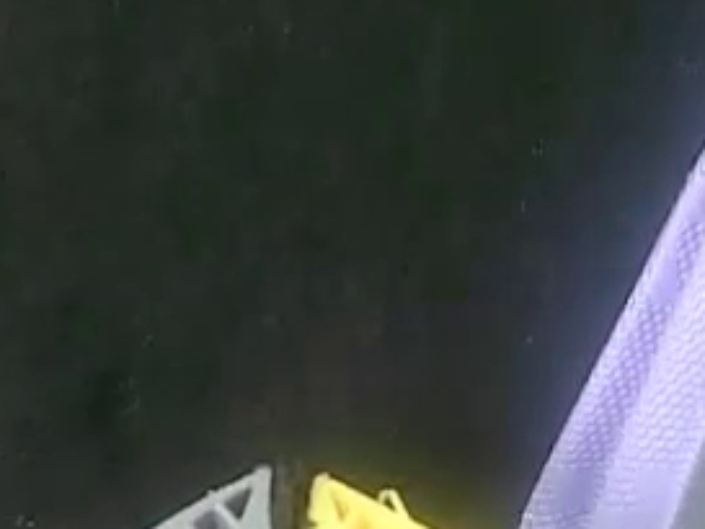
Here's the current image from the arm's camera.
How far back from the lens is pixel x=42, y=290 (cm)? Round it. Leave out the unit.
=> 17
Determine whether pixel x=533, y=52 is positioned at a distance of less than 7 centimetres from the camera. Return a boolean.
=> false
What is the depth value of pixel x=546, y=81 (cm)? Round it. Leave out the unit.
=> 17
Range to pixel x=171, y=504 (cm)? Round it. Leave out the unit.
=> 16
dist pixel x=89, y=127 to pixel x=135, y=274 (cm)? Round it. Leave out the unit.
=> 2
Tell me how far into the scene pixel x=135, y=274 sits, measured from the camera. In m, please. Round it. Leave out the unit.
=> 0.17
